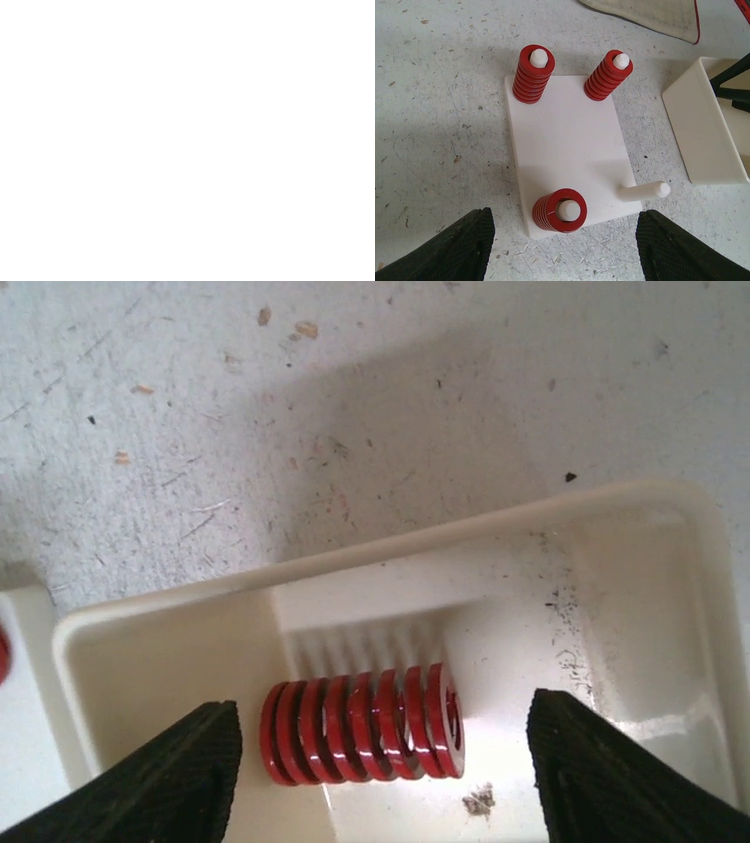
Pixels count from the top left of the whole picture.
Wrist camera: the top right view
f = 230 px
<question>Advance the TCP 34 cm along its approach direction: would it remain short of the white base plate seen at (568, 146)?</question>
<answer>No.</answer>
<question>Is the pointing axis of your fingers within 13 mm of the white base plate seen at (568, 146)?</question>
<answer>No.</answer>
